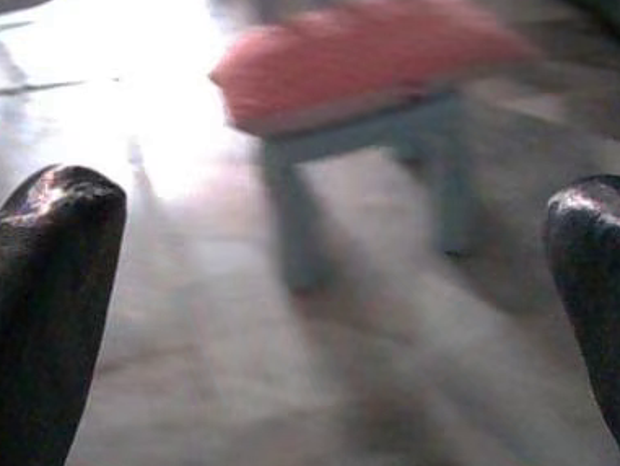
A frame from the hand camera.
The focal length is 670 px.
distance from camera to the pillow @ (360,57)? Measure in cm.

Somewhere near 87.4 cm.

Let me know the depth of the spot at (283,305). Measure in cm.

104.4 cm.

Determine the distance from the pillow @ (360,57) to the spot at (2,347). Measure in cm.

Estimated: 85.2 cm.

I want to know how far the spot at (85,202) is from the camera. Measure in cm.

9.0 cm or so.

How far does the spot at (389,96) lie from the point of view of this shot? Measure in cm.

Close to 86.5 cm.

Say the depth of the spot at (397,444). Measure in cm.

88.2 cm from the camera.

